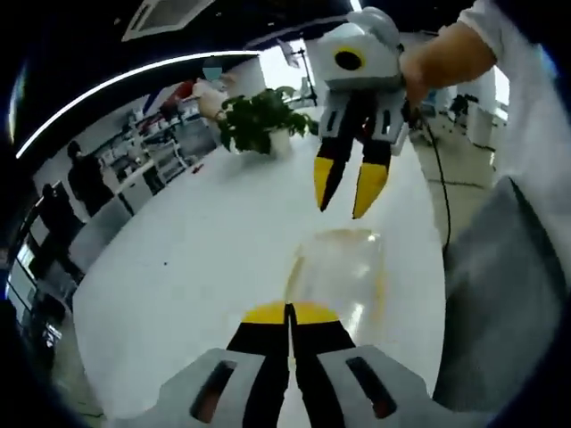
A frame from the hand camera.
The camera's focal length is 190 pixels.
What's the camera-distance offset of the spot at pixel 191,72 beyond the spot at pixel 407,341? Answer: Around 343.8 cm, I think.
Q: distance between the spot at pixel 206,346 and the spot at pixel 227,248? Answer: 22.0 cm
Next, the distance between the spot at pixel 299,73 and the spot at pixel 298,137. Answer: Estimated: 443.8 cm.
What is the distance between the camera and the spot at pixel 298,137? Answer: Roughly 90.6 cm from the viewpoint.
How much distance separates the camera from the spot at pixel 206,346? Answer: Its depth is about 22.8 cm.
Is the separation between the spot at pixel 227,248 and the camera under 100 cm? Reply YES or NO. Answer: YES
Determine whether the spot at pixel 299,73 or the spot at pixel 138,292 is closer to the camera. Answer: Looks like the spot at pixel 138,292.
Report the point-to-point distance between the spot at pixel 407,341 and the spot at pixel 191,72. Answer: ~610.6 cm
